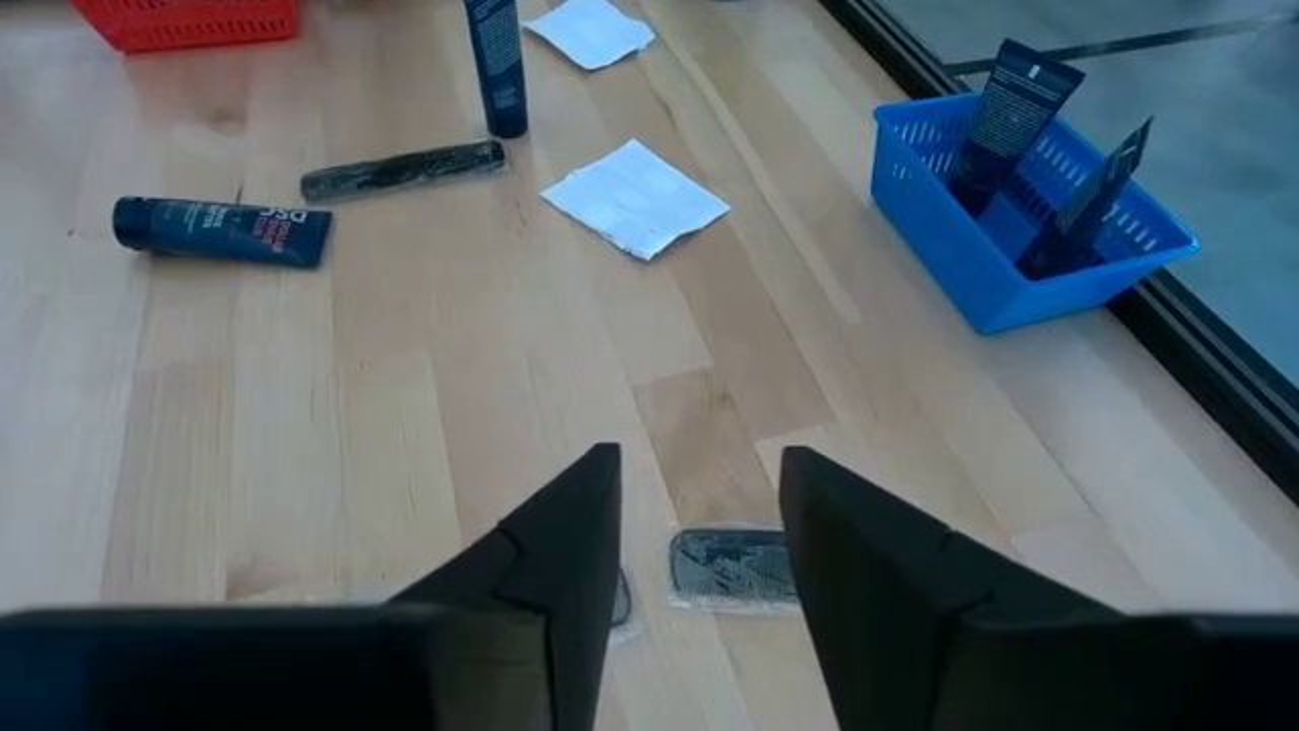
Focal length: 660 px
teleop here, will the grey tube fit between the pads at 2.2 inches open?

Yes

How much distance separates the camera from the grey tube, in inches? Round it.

14 inches

